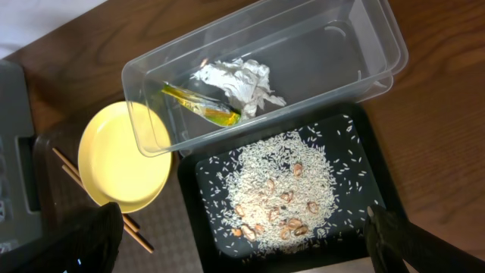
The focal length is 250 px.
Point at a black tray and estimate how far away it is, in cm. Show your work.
Position in the image: (329, 120)
Edges: (192, 228), (387, 169)
Apparent size = √((387 − 192)² + (228 − 169)²) = 204 px
Actual size ≈ 28.6 cm
Depth = focal length × actual size / apparent size = 250 × 28.6 / 204 = 35.0 cm
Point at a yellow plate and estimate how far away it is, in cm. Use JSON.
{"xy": [123, 175], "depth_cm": 42.7}
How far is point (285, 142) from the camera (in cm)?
36.1
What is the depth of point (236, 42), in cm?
36.9
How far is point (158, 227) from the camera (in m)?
0.404
